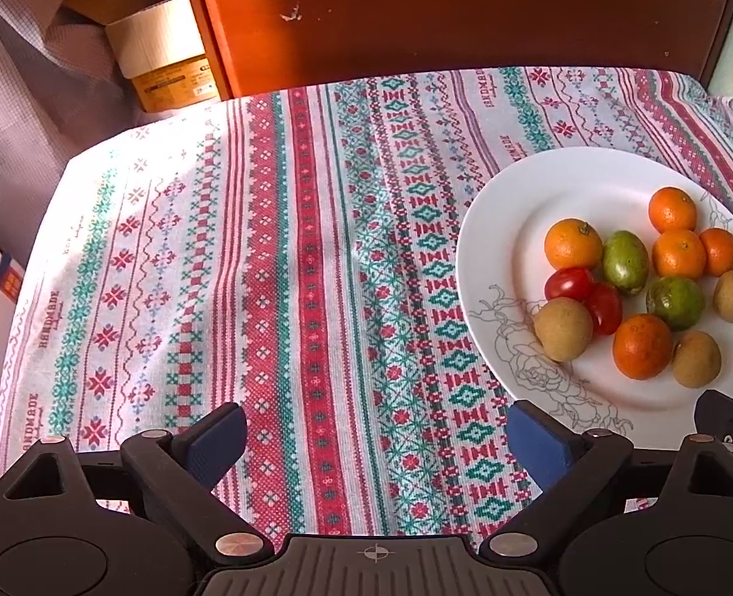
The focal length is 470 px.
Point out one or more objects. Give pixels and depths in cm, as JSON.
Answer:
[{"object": "patterned tablecloth", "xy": [265, 264], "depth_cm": 25.0}, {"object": "brown wooden cabinet", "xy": [457, 8], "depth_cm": 28.4}, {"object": "white plate", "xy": [509, 213], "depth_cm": 24.7}, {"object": "taped carton", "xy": [164, 51], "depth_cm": 40.0}]

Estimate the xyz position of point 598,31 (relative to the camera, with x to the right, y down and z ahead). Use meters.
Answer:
(0.181, -0.210, 0.292)

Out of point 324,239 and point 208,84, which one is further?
point 208,84

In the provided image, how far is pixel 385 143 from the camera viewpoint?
0.965 feet

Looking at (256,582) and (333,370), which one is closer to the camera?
(256,582)

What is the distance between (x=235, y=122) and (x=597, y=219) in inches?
9.83

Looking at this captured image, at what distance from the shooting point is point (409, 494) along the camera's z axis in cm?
18.6

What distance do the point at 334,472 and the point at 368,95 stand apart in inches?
9.82

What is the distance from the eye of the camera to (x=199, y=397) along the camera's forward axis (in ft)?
0.710

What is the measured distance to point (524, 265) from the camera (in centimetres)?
23.4

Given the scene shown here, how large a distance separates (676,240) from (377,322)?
0.546 feet

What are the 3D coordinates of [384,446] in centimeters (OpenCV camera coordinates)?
(0.8, 6.5, 19.8)

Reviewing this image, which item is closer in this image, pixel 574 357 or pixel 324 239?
pixel 574 357

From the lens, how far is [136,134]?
314mm

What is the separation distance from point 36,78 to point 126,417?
374 mm

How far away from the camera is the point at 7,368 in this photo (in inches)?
9.16

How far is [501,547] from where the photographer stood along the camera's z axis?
0.060 metres

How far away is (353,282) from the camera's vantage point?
24.0 centimetres
